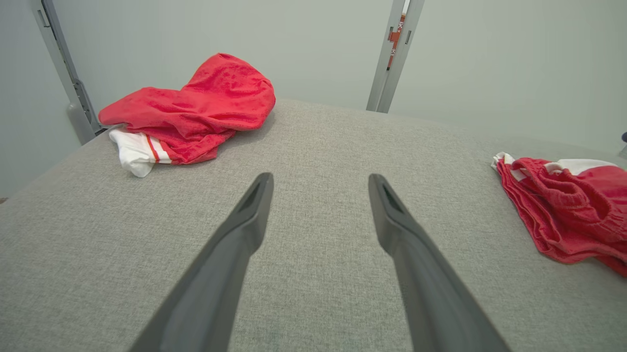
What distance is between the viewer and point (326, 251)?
0.20 meters

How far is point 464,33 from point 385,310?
776 mm

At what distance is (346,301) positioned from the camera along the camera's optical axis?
0.572 feet

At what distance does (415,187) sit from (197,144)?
0.25 meters

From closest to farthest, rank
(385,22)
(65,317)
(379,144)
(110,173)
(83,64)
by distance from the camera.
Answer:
1. (65,317)
2. (110,173)
3. (379,144)
4. (385,22)
5. (83,64)

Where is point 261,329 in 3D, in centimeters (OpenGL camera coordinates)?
(-3.4, -10.7, -15.7)

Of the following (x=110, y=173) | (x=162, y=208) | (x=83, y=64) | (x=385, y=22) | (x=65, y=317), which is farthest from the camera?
(x=83, y=64)

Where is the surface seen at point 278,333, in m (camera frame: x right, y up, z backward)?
(-0.022, -0.110, -0.156)

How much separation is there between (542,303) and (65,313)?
0.35m

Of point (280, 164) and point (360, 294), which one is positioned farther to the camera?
point (280, 164)

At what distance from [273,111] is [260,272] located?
27.8 centimetres

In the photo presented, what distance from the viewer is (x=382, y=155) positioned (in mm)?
320

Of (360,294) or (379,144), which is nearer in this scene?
(360,294)

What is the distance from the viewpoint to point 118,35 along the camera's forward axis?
0.68 meters

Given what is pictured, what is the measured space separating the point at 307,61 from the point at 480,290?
2.265ft

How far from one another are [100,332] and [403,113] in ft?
2.76

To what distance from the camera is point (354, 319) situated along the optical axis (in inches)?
6.57

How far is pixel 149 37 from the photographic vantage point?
2.247 feet

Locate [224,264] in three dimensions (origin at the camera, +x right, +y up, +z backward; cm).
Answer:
(-2.5, -2.7, -6.6)

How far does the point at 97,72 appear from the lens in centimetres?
74.2

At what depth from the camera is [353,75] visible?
0.73 m

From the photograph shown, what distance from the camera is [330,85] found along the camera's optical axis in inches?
29.71

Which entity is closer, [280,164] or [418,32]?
[280,164]
